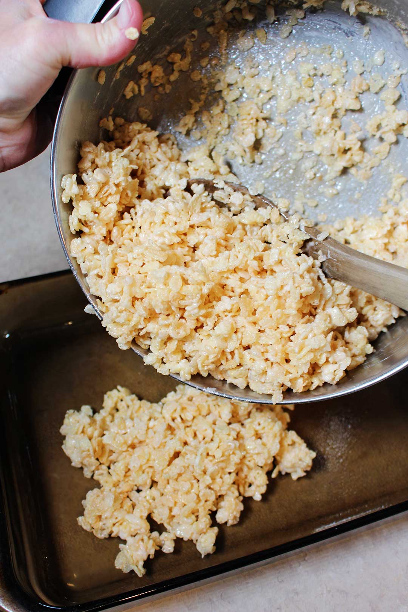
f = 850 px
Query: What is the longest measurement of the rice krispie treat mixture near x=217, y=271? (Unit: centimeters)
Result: about 20.0 cm
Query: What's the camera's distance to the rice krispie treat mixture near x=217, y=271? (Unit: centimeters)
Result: about 48.6 cm
